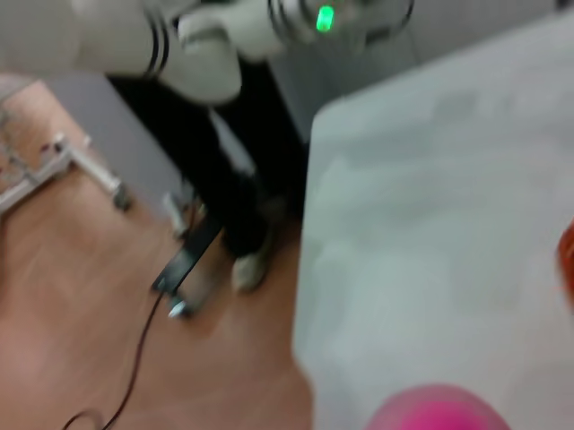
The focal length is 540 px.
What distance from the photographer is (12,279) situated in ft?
8.723

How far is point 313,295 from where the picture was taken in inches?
20.33

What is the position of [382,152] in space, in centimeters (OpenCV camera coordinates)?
(10.3, -7.3, 62.4)

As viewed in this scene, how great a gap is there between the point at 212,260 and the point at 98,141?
63.5 cm

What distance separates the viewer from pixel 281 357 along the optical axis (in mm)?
1577

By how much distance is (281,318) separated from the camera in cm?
168.1

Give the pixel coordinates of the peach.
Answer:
[439,409]

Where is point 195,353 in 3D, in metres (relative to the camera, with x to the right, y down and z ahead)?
(-0.314, 0.440, 1.747)

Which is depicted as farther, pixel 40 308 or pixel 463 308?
pixel 40 308

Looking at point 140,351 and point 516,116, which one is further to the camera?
point 140,351

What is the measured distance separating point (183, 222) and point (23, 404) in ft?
2.881

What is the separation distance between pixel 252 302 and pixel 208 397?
0.333m

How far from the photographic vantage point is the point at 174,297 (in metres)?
1.874

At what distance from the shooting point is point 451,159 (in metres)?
0.562

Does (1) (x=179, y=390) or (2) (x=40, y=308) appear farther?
(2) (x=40, y=308)

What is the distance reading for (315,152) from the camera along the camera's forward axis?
68.7cm

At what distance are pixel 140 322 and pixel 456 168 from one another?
1.664 meters

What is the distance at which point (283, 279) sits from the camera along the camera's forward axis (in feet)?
5.890
